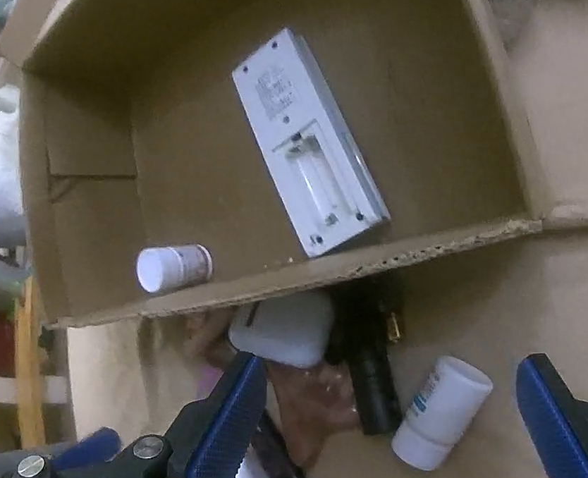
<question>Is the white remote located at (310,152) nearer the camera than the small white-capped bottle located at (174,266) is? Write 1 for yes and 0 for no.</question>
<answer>1</answer>
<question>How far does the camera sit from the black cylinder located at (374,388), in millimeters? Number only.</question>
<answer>188</answer>
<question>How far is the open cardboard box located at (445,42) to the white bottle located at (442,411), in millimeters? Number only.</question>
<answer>172</answer>
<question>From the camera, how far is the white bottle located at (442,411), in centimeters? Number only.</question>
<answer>15.5</answer>
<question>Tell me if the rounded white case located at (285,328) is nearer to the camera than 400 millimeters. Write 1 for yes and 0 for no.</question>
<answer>1</answer>
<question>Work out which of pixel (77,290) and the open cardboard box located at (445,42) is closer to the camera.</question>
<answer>open cardboard box located at (445,42)</answer>
